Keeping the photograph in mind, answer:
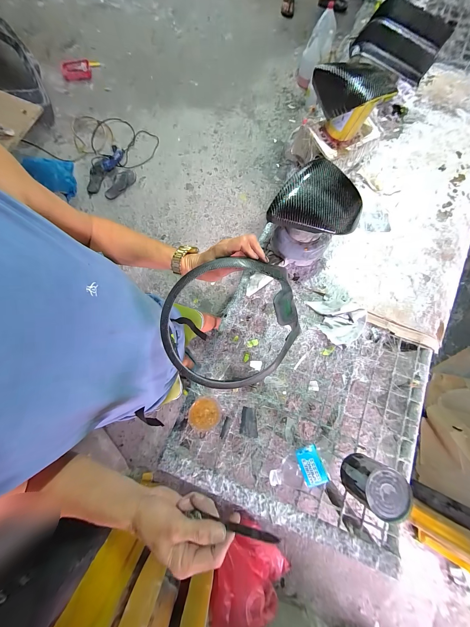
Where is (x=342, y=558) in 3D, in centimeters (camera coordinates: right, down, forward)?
(56.6, 129.6, 119.6)

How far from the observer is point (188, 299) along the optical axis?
4.779 ft

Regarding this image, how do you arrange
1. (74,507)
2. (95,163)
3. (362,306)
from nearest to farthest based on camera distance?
(74,507)
(362,306)
(95,163)

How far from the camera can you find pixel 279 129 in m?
1.686

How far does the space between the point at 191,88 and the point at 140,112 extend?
42.6 cm

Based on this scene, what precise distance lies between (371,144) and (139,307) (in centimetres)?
88.9

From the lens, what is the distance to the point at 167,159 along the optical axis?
163.5 centimetres

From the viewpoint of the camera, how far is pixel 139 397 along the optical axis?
430 mm

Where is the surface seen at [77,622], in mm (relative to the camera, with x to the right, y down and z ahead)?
(-479, 942, 689)

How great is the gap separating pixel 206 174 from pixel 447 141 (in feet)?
4.345

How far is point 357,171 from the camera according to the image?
788 mm

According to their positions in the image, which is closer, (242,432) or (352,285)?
(242,432)

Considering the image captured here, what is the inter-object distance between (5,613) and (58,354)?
0.929 metres

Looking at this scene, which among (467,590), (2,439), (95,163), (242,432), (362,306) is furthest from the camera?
(95,163)

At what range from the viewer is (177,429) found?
59.2 centimetres

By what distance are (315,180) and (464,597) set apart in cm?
201.3

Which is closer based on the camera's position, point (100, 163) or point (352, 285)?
point (352, 285)

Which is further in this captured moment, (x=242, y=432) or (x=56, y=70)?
(x=56, y=70)

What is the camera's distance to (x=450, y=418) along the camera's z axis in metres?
1.174

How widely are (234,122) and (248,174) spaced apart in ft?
1.499

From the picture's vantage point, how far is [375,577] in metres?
1.215

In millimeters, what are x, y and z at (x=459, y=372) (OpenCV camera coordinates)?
(1195, 313, 1205)

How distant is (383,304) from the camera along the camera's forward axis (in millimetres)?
694
